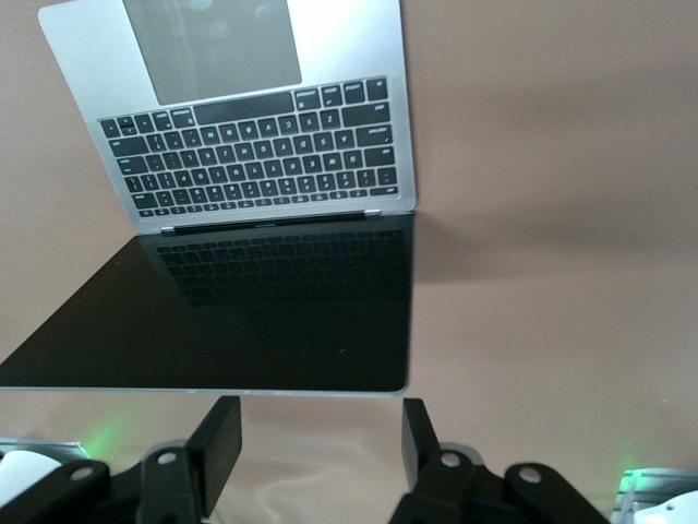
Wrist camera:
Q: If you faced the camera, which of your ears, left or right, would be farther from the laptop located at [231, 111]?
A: Left.
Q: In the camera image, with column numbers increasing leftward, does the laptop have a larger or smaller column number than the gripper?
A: Larger.
